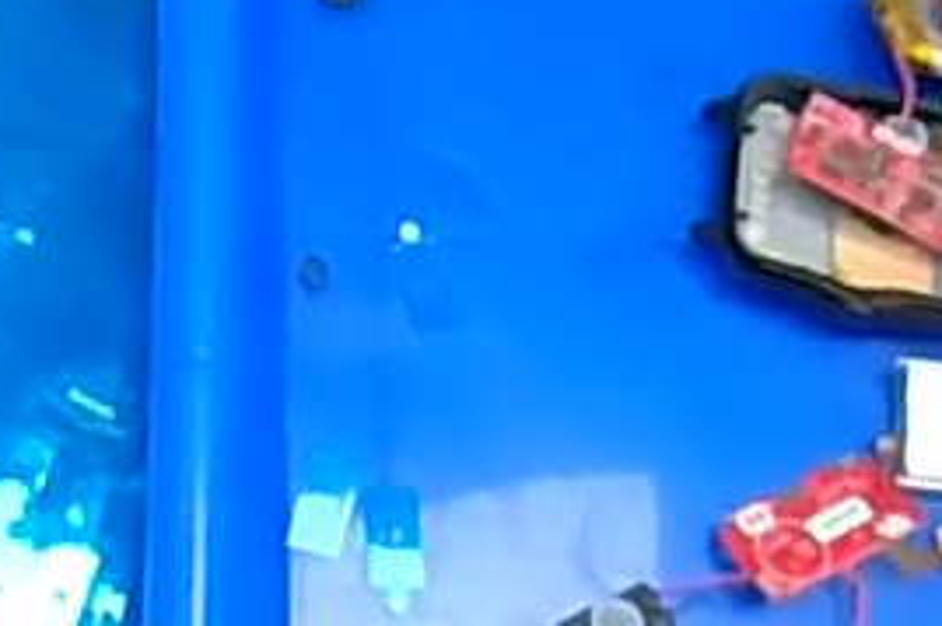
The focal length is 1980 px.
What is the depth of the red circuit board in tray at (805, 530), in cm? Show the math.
Edge pixels: (731, 571), (902, 486)
Real size ≈ 2.8 cm
Size in pixels = √((902 − 731)² + (571 − 486)²) = 191 px
Distance = focal length × real size ÷ size in pixels = 1980 × 2.8 ÷ 191 = 29.0 cm
